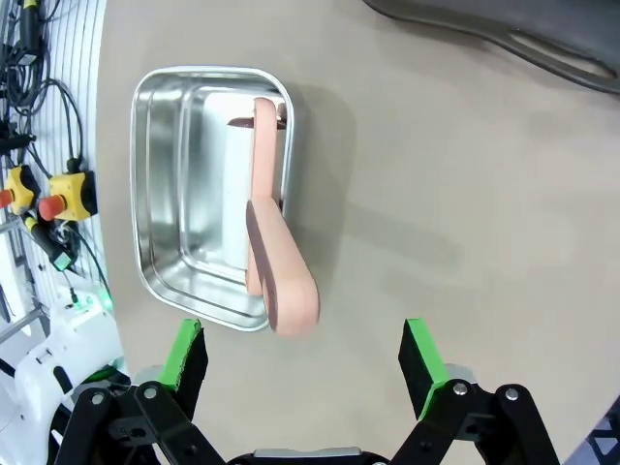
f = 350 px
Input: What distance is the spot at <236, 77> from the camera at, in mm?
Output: roughly 221 mm
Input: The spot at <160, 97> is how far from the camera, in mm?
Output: roughly 236 mm
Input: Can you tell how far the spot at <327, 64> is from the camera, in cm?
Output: roughly 22.7 cm
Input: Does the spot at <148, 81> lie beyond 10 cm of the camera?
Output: yes
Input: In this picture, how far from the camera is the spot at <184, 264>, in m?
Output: roughly 0.311 m
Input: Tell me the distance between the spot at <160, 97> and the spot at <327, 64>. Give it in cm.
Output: roughly 12.8 cm
